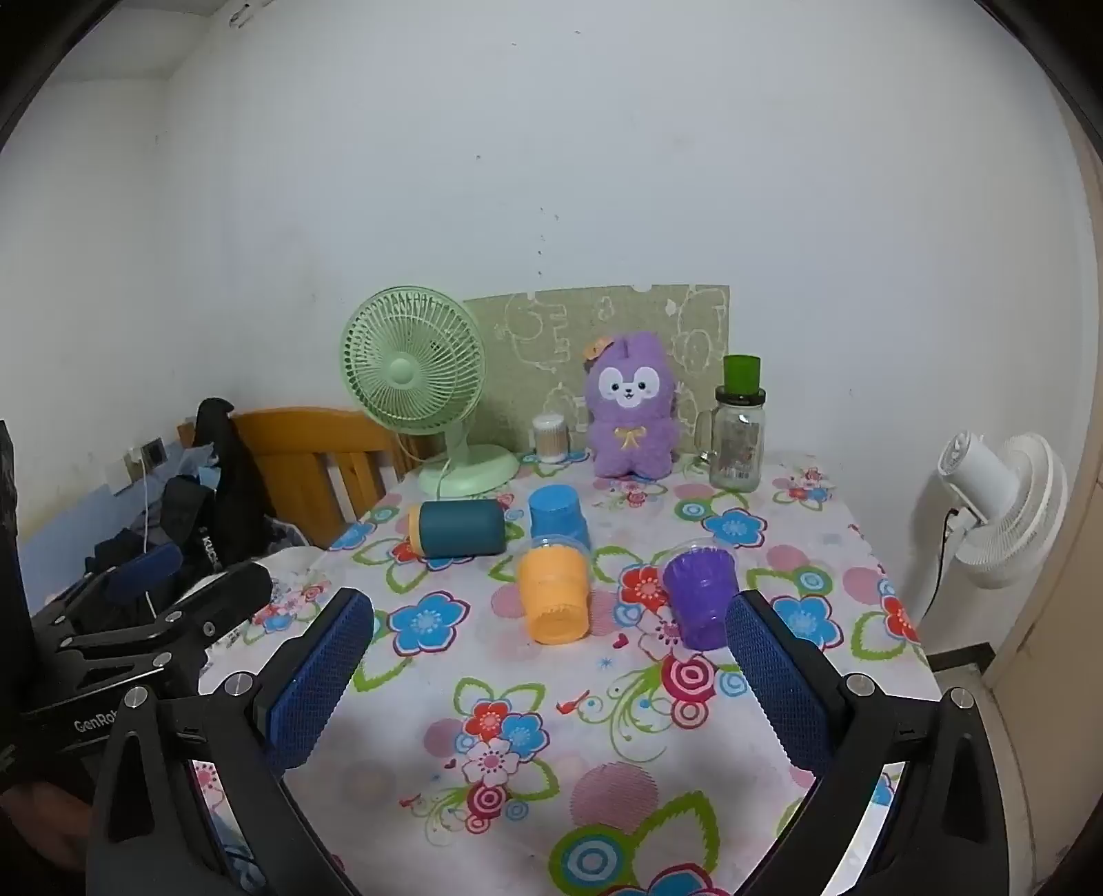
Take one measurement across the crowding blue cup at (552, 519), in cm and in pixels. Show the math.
Actual span ≈ 5.7 cm
Edges: (530, 521), (584, 517)
Span in pixels = √((584 − 530)² + (521 − 517)²) = 54 px
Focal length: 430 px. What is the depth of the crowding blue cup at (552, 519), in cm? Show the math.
Depth = focal length × actual span / span in pixels = 430 × 5.7 / 54 = 45.4 cm
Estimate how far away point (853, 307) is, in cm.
52.5
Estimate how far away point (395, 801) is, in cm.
21.8
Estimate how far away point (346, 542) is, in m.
0.549
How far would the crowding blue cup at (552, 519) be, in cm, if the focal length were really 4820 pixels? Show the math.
Depth = focal length × actual span / span in pixels = 4820 × 5.7 / 54 = 508.8 cm
